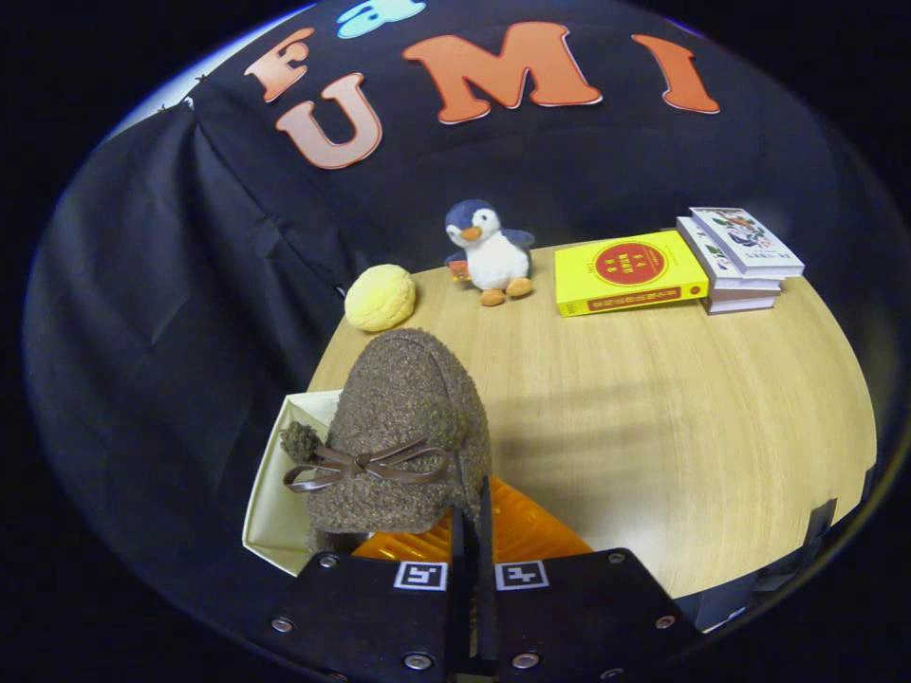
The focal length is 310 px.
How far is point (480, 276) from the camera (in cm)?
59.5
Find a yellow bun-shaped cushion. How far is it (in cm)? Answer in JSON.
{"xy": [379, 302], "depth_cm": 63.0}
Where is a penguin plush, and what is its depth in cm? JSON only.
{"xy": [496, 245], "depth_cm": 55.5}
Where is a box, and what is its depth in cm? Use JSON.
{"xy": [636, 271], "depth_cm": 46.4}
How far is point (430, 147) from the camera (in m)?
0.615
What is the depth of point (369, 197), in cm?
80.0
